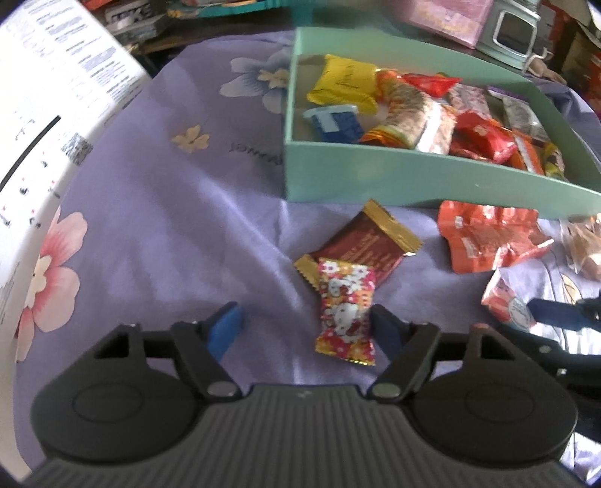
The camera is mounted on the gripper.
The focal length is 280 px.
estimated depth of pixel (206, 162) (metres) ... 0.221
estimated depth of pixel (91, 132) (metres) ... 0.313
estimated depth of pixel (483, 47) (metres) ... 0.426
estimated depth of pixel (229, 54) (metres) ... 0.335
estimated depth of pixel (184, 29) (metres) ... 0.411
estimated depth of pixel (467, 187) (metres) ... 0.184
